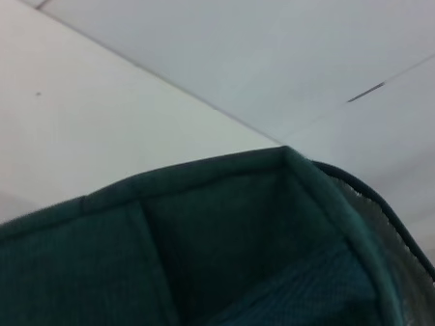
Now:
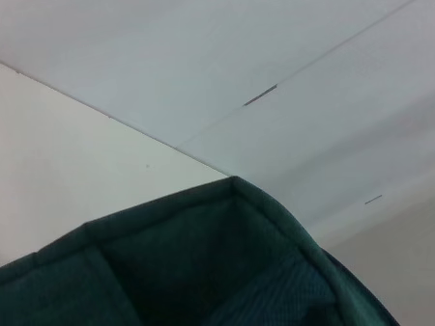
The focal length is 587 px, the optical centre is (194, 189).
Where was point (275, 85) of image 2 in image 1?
[383, 83]
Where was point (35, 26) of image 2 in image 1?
[155, 24]
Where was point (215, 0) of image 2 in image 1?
[326, 1]
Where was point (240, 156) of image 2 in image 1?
[340, 151]
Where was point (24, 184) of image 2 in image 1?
[136, 168]
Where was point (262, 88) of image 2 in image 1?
[368, 85]
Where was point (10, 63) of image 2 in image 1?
[130, 56]
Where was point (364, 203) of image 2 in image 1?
out of view
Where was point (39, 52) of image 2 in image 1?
[157, 47]
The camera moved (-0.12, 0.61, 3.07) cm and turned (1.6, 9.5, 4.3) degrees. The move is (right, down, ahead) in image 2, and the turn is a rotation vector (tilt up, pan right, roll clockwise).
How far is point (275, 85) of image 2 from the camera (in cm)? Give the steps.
In image 1: (383, 83)
Lens distortion: small
With the camera's turn undone = (383, 83) rotated by (-1.6, -9.5, -4.3) degrees = (272, 94)
Shift in y = 94 − 85 = 9 px, too small to triangulate
Estimated depth ≈ 65.8 cm
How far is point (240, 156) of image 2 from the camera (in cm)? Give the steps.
In image 1: (340, 151)
Lens distortion: small
With the camera's turn undone = (340, 151) rotated by (-1.6, -9.5, -4.3) degrees = (237, 161)
Shift in y = 161 − 156 = 5 px, too small to triangulate
Estimated depth ≈ 80.9 cm
